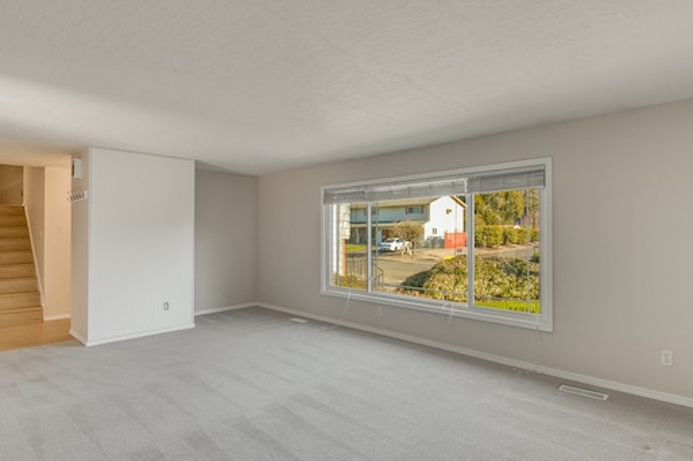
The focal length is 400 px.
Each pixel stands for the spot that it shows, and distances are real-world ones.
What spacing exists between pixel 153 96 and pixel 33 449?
8.20 feet

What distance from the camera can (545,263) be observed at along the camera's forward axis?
12.7ft

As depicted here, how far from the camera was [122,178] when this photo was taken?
4969 millimetres

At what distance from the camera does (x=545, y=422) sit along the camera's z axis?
111 inches

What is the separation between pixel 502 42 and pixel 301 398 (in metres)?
2.87

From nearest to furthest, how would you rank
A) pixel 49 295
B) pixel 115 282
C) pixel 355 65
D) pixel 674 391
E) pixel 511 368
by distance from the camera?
1. pixel 355 65
2. pixel 674 391
3. pixel 511 368
4. pixel 115 282
5. pixel 49 295

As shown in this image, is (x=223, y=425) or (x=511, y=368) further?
(x=511, y=368)

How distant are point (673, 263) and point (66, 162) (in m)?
7.31

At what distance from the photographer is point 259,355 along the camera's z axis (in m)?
4.29

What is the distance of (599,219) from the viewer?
3549 mm

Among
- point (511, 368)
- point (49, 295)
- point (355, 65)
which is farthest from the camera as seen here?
point (49, 295)

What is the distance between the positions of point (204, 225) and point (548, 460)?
18.7 ft

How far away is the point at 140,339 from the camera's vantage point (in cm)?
499

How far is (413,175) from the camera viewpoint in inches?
195

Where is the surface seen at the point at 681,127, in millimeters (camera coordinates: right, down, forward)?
(2641, -813, 3174)

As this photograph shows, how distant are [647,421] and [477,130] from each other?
2800 mm

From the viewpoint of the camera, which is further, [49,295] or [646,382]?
[49,295]

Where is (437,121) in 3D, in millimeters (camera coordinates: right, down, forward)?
(859, -1027, 3784)

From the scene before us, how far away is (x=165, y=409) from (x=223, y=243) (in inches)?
159

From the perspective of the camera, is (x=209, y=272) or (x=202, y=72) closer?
(x=202, y=72)

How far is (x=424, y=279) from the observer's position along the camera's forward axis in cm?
505

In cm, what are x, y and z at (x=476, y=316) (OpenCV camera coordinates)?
(141, 93, 432)

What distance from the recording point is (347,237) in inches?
239
